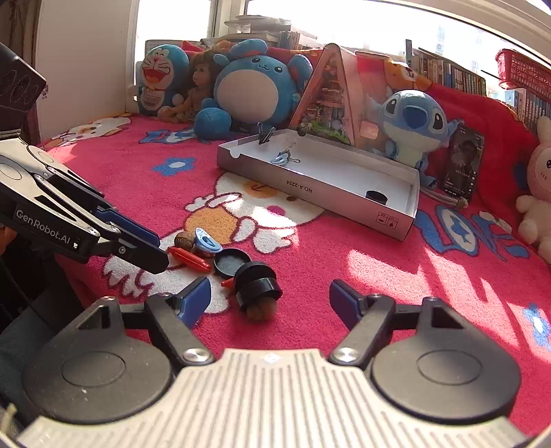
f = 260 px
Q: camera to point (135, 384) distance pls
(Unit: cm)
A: 4.1 cm
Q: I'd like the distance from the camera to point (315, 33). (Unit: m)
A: 0.720 m
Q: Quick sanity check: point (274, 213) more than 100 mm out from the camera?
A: Yes
